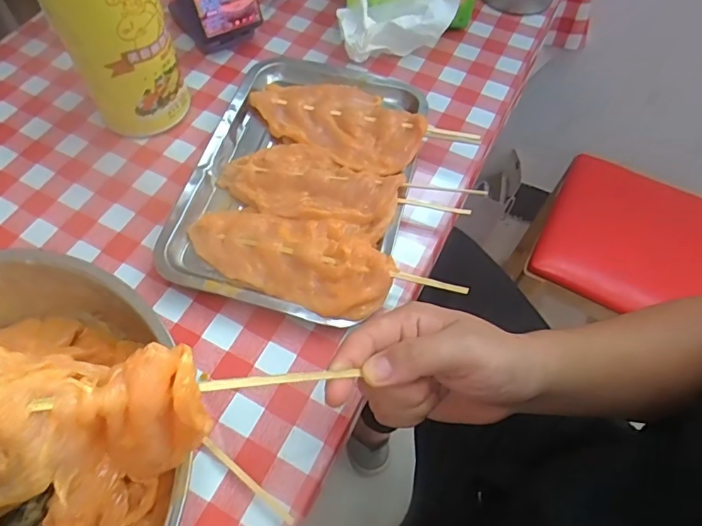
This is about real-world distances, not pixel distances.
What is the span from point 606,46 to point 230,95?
0.586m

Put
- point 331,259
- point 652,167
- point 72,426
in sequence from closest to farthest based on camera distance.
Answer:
point 72,426
point 331,259
point 652,167

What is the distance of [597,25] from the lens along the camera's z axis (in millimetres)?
720

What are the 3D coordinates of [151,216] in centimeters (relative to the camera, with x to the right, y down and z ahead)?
(-19.4, -4.5, 45.9)

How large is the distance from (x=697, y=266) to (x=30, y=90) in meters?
1.032

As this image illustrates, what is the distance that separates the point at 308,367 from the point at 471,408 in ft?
0.425

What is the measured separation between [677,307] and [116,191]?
0.514m

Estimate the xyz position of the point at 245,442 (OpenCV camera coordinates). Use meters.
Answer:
(-0.079, 0.134, 0.355)

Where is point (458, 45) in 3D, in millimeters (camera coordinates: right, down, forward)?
(118, -240, 538)

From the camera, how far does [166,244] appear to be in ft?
1.374

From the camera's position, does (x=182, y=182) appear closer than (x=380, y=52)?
Yes

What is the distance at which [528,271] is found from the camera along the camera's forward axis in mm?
765

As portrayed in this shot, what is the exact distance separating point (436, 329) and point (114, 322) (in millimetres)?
239

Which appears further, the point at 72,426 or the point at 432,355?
the point at 432,355

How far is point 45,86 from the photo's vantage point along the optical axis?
0.544 m

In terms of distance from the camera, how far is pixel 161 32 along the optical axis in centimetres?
44.6

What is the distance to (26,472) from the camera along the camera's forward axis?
0.181m

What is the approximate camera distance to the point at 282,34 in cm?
57.6

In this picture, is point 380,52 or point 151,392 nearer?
point 151,392

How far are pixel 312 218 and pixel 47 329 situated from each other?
0.228m

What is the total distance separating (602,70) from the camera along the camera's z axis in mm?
788

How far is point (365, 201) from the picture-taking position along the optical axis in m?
0.434

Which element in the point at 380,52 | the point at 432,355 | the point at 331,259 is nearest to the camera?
the point at 432,355
